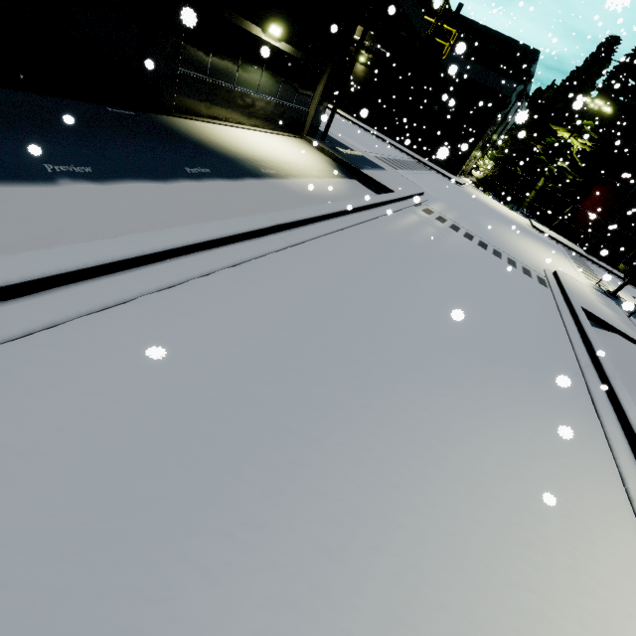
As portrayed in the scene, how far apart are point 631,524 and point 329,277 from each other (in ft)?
17.9

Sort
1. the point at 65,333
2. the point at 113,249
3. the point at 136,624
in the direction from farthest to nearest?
the point at 113,249
the point at 65,333
the point at 136,624

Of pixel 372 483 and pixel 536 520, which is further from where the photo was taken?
pixel 536 520

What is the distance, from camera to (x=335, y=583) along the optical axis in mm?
2324

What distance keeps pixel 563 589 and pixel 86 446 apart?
4.44 m

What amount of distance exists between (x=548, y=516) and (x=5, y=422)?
5.30 meters

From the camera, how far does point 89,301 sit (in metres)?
3.18

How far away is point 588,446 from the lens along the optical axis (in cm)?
515

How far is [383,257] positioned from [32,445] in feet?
22.8

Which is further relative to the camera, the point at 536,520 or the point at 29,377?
the point at 536,520

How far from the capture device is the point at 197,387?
304 cm

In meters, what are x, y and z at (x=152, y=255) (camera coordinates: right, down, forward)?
(-2.03, -0.76, 3.90)

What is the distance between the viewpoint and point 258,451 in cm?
282

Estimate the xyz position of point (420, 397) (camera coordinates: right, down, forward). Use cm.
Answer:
(139, 108, 430)

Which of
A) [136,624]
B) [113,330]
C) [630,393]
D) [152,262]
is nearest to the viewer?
[136,624]

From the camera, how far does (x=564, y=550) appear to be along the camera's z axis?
11.2 ft

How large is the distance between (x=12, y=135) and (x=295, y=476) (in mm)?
6313

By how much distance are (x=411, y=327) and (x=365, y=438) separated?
9.13 feet

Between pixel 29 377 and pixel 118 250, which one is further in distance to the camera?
pixel 118 250

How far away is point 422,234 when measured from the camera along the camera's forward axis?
10984 millimetres

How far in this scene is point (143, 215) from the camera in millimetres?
5211

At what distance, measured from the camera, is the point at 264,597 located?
2.10 meters

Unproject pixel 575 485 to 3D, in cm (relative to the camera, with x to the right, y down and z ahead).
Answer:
(347, 226, 429)
